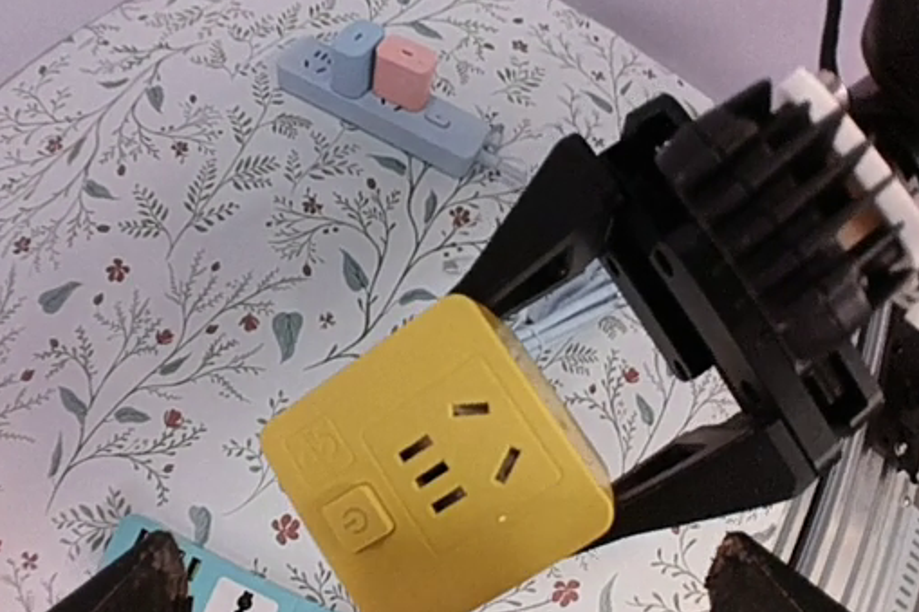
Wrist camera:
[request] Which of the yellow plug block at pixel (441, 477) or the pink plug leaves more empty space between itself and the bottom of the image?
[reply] the pink plug
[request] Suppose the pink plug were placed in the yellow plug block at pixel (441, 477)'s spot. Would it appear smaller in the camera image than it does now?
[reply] no
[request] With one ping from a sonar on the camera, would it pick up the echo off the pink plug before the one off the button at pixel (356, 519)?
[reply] no
